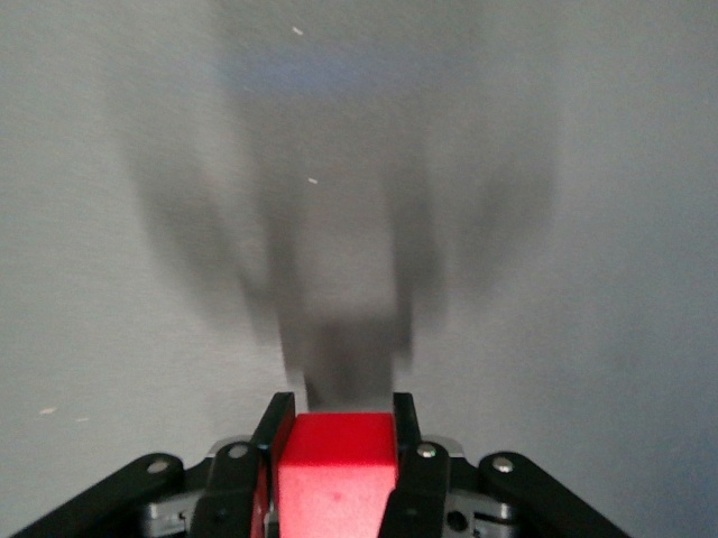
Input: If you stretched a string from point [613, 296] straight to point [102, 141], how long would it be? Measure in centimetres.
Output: 19.3 cm.
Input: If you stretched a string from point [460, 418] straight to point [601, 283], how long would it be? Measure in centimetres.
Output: 8.0 cm.
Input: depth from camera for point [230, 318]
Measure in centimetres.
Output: 15.9 cm.
